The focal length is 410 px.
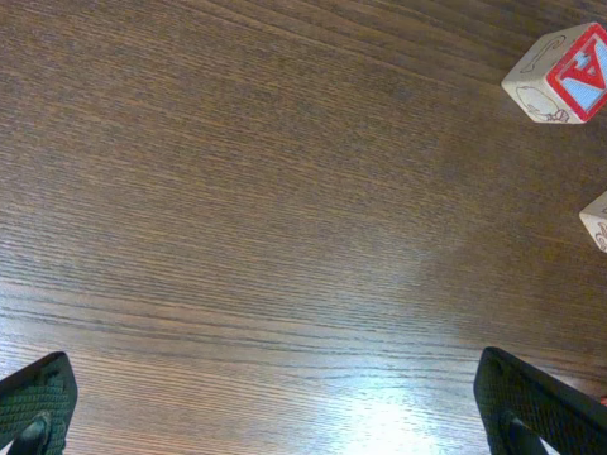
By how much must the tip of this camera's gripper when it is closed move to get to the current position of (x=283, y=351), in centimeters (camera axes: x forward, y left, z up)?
(13.1, 0.4, -3.5)

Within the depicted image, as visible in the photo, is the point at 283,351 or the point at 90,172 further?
the point at 283,351

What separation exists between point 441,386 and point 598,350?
0.100m

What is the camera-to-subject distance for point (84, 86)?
0.177m

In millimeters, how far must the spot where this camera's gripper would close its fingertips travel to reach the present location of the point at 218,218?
119

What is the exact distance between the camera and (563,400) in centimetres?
7.1

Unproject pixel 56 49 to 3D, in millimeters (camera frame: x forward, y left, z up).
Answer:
(172, 108, 78)

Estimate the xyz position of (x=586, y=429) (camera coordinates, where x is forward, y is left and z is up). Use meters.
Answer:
(0.066, -0.044, -0.031)

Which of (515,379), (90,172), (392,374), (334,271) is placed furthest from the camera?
(392,374)

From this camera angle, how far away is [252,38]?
7.23 inches

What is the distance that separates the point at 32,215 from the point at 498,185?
0.770 ft

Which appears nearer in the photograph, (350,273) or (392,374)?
(350,273)

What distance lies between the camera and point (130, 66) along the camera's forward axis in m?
0.178

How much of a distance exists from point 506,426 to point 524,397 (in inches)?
0.42

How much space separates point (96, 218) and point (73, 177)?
21 mm

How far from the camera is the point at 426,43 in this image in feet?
0.645

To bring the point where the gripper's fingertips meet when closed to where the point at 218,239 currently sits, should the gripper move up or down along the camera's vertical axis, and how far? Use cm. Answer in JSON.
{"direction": "up", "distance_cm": 2.8}

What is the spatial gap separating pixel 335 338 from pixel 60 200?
158 mm

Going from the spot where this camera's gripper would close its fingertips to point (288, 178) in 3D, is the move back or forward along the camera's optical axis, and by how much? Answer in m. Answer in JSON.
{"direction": "forward", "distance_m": 0.108}

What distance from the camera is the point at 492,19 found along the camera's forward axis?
0.199m

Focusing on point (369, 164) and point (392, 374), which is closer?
point (369, 164)

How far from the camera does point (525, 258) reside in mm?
235

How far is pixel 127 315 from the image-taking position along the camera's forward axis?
20.7 cm

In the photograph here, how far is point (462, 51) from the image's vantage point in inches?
7.88

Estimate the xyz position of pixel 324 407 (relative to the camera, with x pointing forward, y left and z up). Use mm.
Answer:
(240, -12, -105)

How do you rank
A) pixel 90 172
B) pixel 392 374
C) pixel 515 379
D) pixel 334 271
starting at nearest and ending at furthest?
pixel 515 379, pixel 90 172, pixel 334 271, pixel 392 374

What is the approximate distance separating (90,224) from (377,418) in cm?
19.5
